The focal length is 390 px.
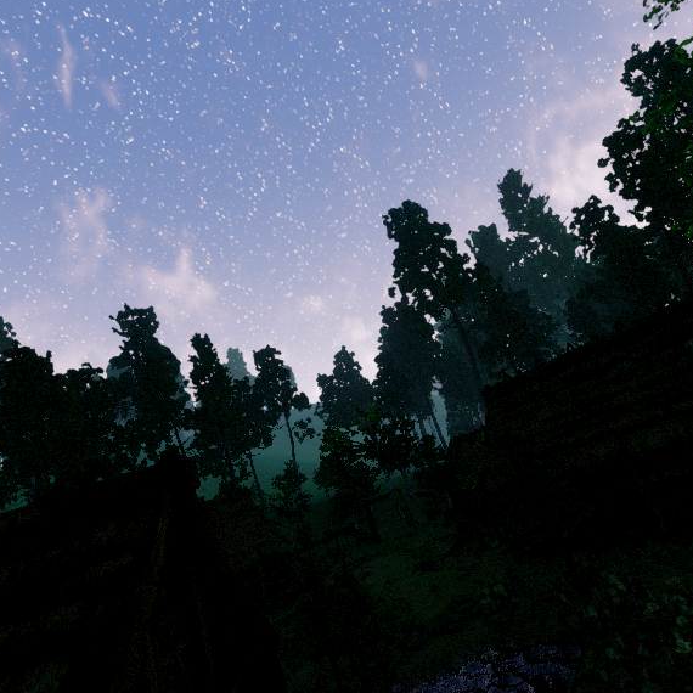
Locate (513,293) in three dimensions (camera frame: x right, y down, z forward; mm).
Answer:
(33542, -10553, 77360)

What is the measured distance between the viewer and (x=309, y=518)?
56615mm

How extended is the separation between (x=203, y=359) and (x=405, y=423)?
3795 cm

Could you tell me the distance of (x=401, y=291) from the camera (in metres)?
79.5

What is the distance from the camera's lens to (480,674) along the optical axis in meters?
12.0

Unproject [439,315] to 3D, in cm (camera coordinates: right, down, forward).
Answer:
(1677, -553, 6983)

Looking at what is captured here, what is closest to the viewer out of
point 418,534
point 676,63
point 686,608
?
point 686,608

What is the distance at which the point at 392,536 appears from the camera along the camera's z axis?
35043 millimetres

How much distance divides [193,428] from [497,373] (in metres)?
52.1

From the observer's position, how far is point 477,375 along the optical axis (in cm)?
7258

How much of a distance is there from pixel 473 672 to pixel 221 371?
6116cm

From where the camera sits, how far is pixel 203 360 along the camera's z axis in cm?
6704

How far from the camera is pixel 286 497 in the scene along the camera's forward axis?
144 ft

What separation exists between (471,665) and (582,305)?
73287mm

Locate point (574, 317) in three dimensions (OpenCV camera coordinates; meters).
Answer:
(42.58, -5.30, 71.42)

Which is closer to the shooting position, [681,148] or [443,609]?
[443,609]

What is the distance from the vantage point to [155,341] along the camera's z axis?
72.3 meters

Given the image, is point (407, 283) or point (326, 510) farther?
point (407, 283)

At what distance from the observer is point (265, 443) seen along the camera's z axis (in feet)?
228

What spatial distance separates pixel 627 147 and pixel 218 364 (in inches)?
3017

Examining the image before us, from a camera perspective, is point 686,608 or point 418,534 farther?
point 418,534

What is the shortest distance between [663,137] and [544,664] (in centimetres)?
8437

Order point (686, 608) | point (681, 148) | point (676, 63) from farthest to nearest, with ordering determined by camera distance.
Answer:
point (676, 63)
point (681, 148)
point (686, 608)
